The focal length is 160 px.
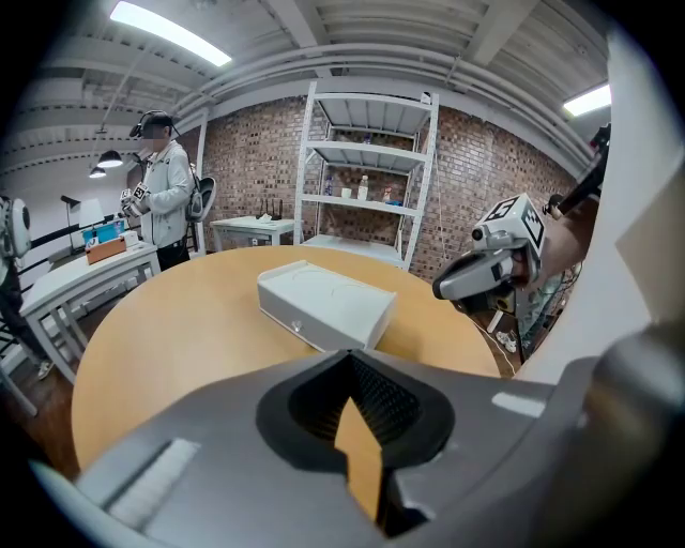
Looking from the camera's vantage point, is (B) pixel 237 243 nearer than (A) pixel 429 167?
No

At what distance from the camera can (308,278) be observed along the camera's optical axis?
1.078 ft

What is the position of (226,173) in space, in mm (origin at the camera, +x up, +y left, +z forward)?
(1667, 1990, 2131)

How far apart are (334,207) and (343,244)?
574mm

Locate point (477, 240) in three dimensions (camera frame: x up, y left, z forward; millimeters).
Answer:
(45, -190, 189)

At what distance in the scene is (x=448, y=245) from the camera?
176.9 cm

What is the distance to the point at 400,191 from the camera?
1.696m

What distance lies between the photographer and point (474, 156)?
1337mm

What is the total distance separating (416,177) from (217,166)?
318.4 centimetres

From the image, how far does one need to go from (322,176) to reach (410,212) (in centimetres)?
122.0

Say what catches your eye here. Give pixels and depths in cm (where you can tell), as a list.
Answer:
- brick wall [258,160]: 196.0 cm
- round wooden table [171,331]
- small latch [297,325]: 25.6 cm

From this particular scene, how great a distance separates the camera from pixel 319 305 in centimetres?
25.3

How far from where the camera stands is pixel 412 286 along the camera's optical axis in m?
0.530

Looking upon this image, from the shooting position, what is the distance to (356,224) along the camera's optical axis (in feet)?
6.297

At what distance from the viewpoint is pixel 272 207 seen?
2.109m

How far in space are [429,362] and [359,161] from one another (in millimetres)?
1798

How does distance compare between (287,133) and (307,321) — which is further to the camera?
(287,133)

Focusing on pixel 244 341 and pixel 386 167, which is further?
pixel 386 167
